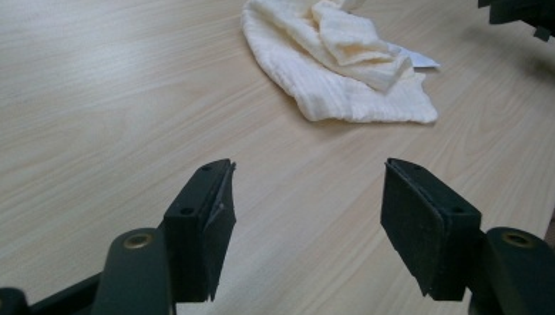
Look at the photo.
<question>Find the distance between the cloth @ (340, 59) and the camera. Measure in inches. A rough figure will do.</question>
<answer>11 in</answer>
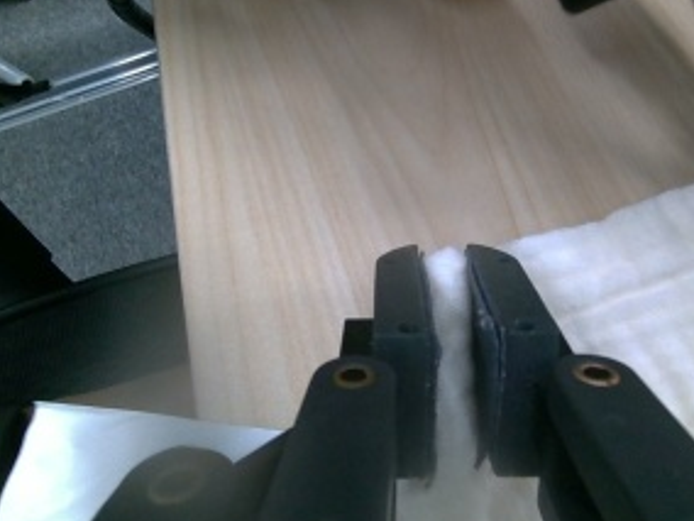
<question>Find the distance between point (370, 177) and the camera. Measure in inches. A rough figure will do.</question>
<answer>5 in</answer>
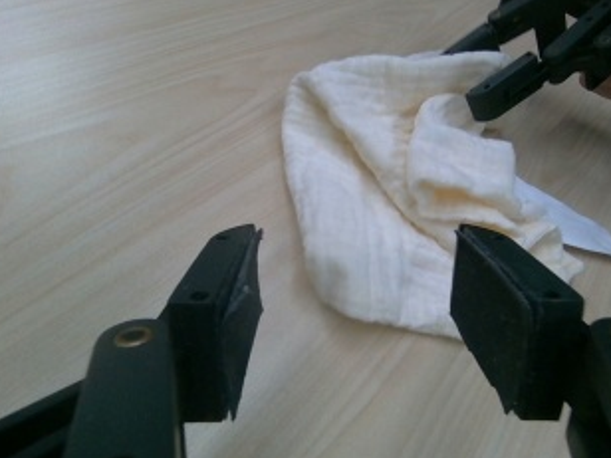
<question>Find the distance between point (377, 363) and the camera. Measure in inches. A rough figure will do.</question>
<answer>7 in</answer>
